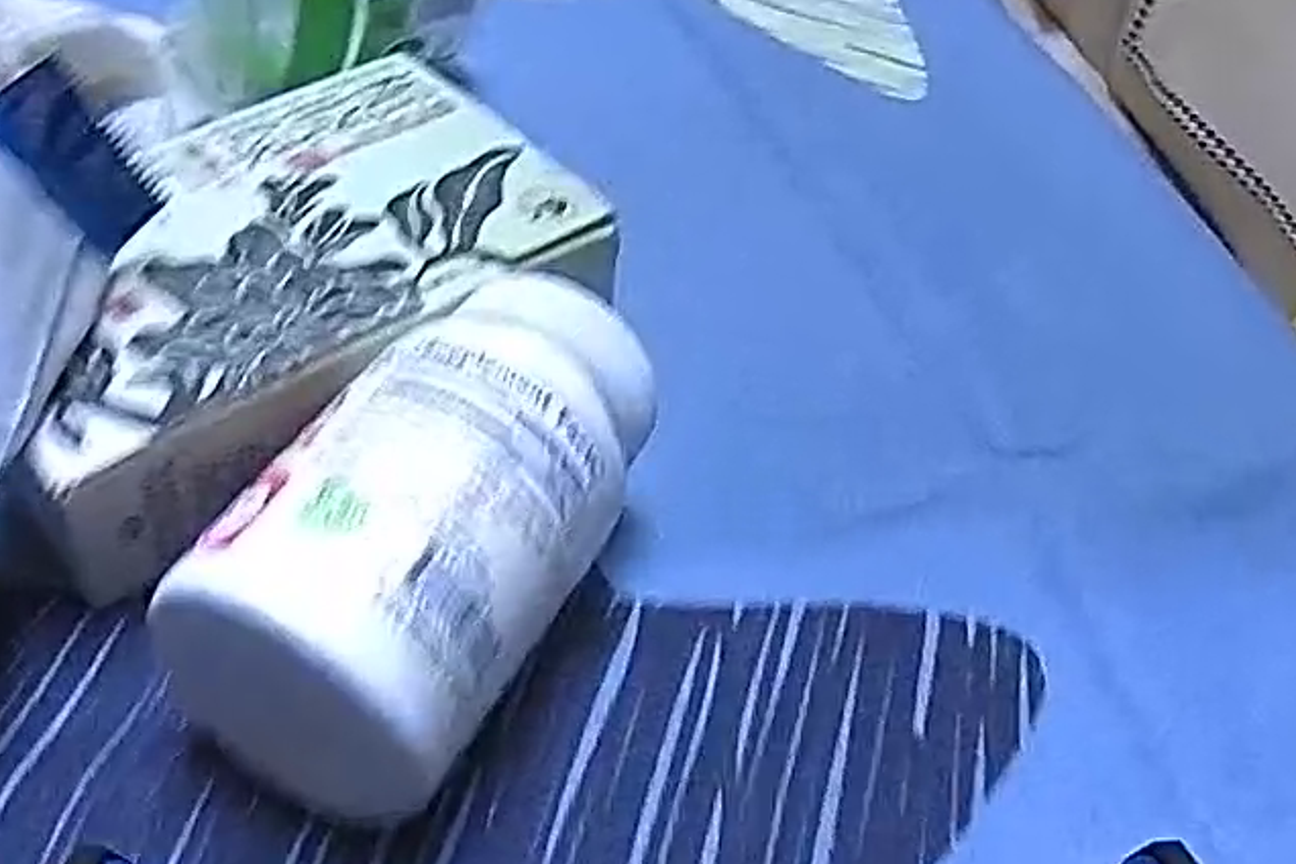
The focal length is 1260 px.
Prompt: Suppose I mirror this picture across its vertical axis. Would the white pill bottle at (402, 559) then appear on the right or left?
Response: right

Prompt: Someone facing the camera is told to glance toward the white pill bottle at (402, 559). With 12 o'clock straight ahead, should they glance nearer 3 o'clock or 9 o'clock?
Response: 3 o'clock

